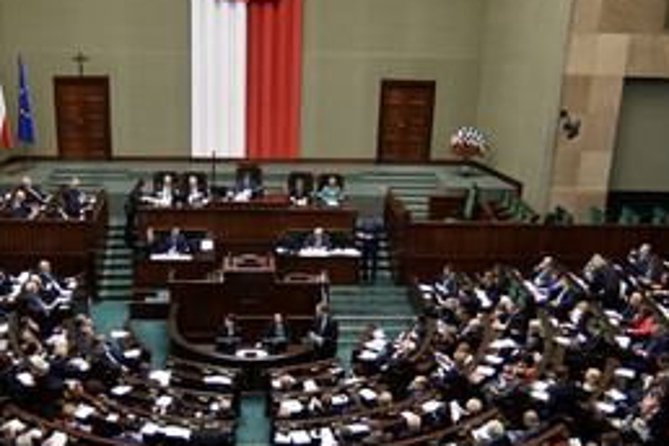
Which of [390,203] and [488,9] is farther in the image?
[488,9]

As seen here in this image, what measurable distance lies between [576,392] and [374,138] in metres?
12.5

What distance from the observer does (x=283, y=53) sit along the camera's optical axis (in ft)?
71.3

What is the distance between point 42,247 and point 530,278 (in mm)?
8783

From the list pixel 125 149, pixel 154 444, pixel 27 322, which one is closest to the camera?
pixel 154 444

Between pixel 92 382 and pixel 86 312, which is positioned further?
pixel 86 312

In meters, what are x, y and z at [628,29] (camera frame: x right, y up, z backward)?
(5.77, 3.80, -18.56)

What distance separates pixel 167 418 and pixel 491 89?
551 inches

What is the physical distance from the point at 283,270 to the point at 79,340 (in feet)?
15.5

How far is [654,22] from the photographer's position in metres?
18.6

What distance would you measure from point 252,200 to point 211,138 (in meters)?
5.33

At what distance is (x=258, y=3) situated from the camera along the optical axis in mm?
21451

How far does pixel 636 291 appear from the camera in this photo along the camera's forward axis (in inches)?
588

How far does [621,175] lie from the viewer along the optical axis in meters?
20.1

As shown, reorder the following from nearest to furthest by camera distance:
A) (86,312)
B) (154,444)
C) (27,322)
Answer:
(154,444), (27,322), (86,312)

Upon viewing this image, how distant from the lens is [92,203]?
17068mm

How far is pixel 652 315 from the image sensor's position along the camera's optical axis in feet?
44.5

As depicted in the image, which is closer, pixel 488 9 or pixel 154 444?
pixel 154 444

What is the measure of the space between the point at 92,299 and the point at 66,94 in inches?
294

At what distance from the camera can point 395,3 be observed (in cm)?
2194

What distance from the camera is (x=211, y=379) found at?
11939 millimetres

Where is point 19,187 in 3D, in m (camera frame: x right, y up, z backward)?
(-6.70, 0.74, -18.61)

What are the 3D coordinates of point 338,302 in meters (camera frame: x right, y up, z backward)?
(0.04, -1.42, -16.00)
